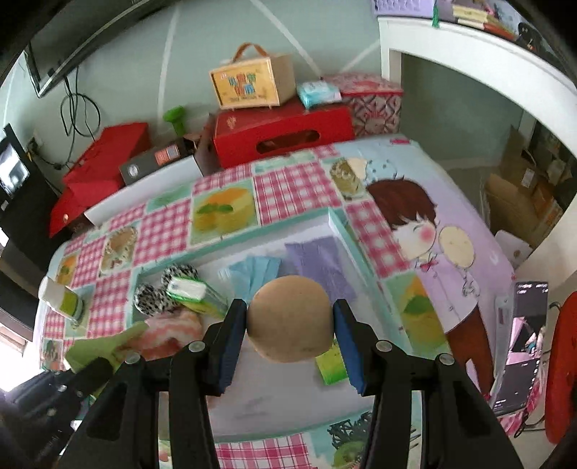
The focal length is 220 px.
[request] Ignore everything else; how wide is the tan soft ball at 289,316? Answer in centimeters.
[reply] ~4.6 cm
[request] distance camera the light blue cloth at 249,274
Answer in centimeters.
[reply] ~23.9 cm
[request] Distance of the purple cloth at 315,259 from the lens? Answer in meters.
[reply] ~0.246 m
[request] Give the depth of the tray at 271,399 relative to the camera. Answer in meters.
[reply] ~0.183 m
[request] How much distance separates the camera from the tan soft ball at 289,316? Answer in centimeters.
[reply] ~10.7 cm
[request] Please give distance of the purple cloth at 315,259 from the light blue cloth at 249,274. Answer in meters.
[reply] ~0.075 m
